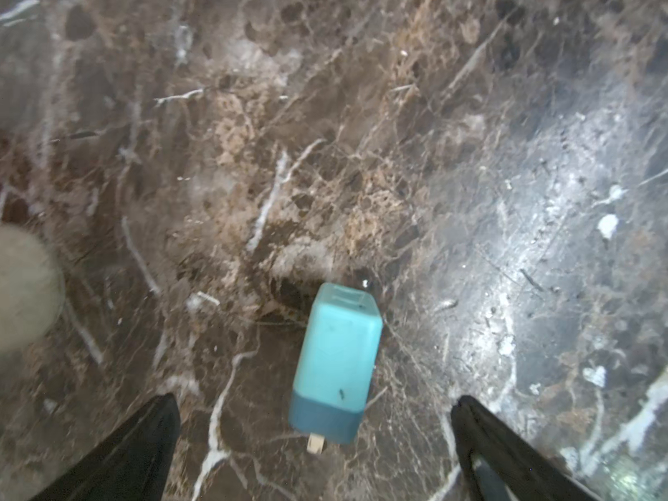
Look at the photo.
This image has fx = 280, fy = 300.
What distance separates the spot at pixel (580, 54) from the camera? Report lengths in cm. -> It's about 12.2 cm away.
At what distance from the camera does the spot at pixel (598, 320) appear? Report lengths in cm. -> 13.3 cm or so.
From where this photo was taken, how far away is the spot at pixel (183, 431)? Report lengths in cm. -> That's 14.9 cm.
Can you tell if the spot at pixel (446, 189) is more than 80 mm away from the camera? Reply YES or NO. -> YES
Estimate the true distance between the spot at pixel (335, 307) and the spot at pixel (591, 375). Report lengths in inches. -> My estimate is 5.0 in.
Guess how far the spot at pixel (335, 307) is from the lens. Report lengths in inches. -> Its depth is about 3.9 in.
